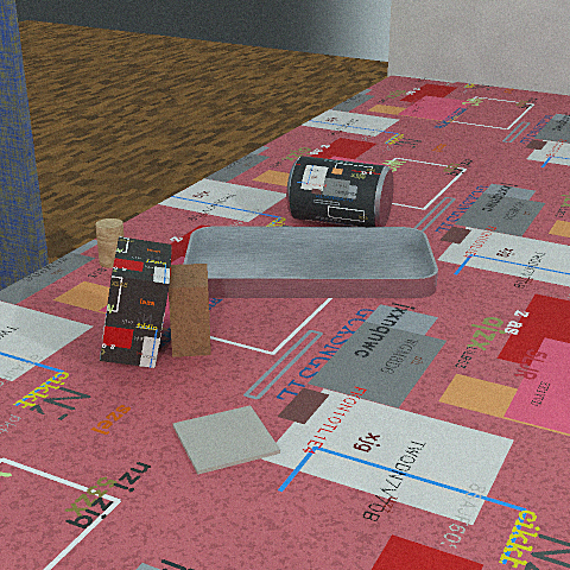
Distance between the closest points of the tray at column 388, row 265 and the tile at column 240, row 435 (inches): 7.6 in
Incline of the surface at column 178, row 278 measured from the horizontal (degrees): 0 deg
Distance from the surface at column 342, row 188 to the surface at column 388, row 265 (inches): 4.5 in
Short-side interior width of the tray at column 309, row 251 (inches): 5.0 in
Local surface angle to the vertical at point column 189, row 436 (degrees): 90 deg
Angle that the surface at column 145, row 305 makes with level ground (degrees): 90 deg
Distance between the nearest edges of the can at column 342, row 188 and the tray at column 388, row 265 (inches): 0.6 in
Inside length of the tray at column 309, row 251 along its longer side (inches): 9.8 in
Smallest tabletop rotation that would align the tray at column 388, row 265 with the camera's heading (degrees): 90 deg
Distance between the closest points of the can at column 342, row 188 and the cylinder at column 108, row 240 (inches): 7.7 in
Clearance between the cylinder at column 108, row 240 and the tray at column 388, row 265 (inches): 2.6 in
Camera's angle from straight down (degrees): 64 deg
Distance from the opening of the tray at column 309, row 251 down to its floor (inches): 0.7 in
